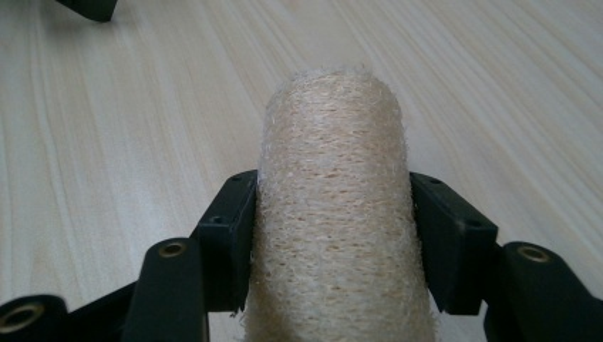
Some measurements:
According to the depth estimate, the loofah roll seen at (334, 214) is 2.5 inches from the camera.
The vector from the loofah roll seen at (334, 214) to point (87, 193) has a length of 5.6 inches.
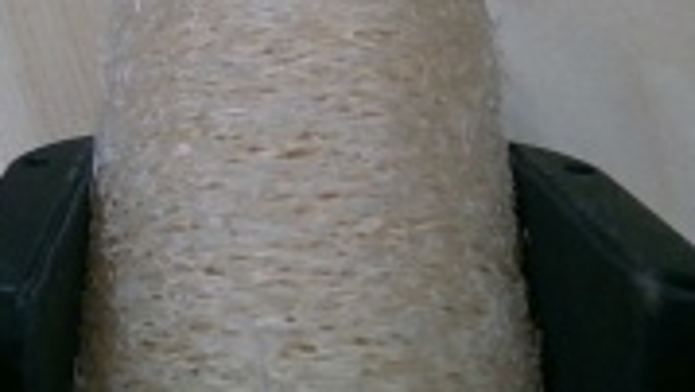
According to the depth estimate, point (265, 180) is 2.6 inches from the camera.
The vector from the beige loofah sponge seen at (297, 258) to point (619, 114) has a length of 3.9 inches.
